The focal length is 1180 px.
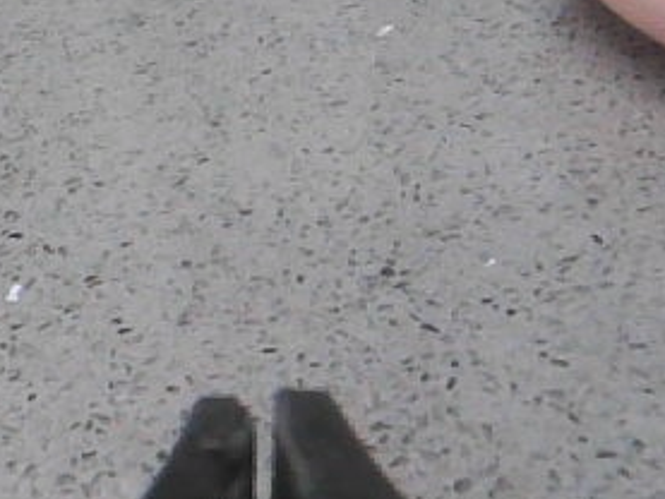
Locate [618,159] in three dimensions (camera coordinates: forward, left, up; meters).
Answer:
(0.239, -0.056, 0.018)

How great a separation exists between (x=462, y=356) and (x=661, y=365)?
0.031m

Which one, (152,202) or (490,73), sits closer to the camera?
(152,202)

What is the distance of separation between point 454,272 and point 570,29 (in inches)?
3.80

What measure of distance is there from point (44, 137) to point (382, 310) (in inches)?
3.84

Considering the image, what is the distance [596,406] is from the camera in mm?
185

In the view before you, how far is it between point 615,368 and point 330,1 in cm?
14.9

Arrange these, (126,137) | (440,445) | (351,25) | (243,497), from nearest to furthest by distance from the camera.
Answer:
(243,497) < (440,445) < (126,137) < (351,25)

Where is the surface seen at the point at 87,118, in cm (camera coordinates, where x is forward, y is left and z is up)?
(26.6, 5.6, 3.0)

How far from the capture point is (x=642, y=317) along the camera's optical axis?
0.201 meters

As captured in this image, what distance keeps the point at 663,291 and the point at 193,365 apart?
0.081 metres

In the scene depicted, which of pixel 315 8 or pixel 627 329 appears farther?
pixel 315 8

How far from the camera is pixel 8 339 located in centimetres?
20.6

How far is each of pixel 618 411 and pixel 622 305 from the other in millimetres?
25

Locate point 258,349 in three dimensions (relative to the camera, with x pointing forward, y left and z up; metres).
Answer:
(0.200, 0.013, -0.017)

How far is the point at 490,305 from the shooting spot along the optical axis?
20.5 cm

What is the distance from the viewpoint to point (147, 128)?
10.27 inches

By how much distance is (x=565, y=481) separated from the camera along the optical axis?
6.85 inches

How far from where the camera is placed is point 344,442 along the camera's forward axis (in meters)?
0.102

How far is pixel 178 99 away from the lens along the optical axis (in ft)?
0.885

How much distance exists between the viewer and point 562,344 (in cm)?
19.7

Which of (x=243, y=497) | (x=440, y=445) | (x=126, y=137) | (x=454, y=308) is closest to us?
(x=243, y=497)

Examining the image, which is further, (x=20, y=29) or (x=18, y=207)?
(x=20, y=29)
